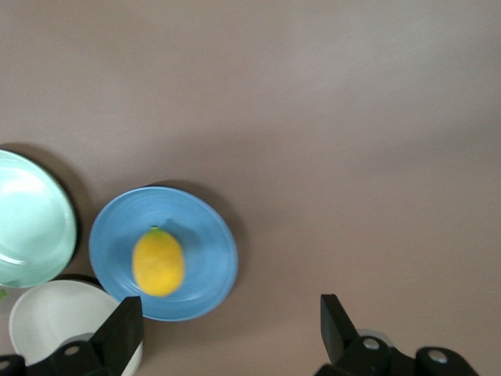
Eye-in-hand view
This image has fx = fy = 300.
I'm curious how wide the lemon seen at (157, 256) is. approximately 60 mm
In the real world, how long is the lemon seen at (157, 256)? approximately 85 mm
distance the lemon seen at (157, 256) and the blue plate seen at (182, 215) approximately 64 mm
